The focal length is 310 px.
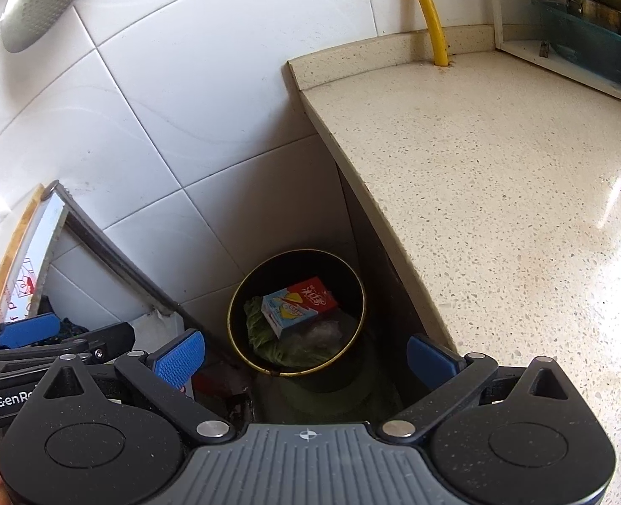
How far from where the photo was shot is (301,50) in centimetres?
32.6

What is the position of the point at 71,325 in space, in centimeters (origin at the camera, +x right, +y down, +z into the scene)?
(-53.1, 15.7, 53.7)

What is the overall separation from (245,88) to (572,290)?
1.261 ft

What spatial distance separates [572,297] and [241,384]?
809mm

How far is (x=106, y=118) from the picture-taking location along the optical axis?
1.033ft

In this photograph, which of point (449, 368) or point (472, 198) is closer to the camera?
point (449, 368)

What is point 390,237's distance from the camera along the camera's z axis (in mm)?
187

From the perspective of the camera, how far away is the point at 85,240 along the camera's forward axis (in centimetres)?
39.3

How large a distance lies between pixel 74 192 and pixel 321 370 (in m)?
0.45

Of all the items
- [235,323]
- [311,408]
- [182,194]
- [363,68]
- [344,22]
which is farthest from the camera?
[311,408]

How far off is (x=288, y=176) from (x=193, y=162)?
14.0 cm

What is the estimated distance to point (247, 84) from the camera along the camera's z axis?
34.3 cm

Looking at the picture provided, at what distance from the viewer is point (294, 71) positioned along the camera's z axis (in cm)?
33.3

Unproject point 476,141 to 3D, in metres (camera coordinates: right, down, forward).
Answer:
(0.133, -0.090, 0.217)

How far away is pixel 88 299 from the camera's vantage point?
52.0 cm

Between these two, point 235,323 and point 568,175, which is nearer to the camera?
point 568,175

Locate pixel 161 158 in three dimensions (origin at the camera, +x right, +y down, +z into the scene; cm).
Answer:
(-20.2, -12.9, 38.3)

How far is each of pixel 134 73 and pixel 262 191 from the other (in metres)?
0.26

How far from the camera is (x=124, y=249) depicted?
18.39 inches

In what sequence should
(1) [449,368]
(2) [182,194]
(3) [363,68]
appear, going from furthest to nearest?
(2) [182,194], (3) [363,68], (1) [449,368]

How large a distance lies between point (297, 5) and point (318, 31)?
4.3 centimetres

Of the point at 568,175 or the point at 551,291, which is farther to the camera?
the point at 568,175

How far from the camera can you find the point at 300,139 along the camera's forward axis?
1.368ft
